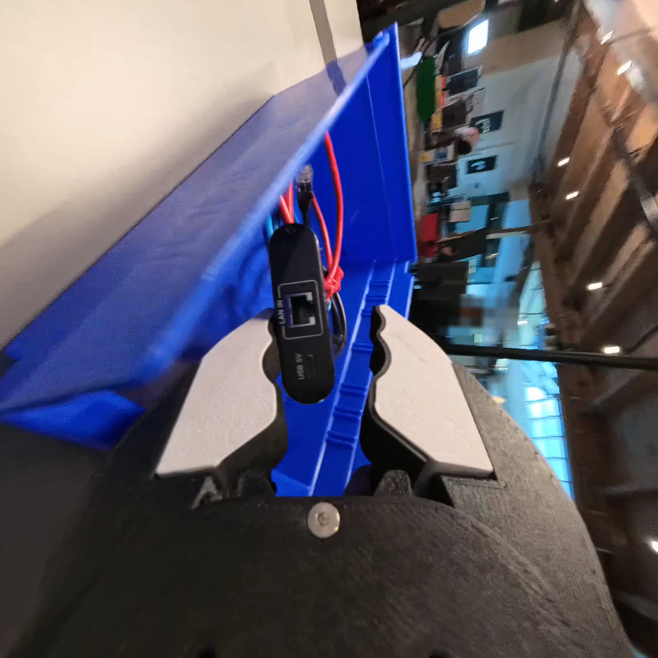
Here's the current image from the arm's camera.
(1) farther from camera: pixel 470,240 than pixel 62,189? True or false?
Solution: True
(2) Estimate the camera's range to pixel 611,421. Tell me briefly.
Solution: Approximately 4.44m.
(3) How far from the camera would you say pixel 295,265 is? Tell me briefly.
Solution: Somewhere near 0.11m.
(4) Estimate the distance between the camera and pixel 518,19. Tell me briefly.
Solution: 4.92m, roughly.
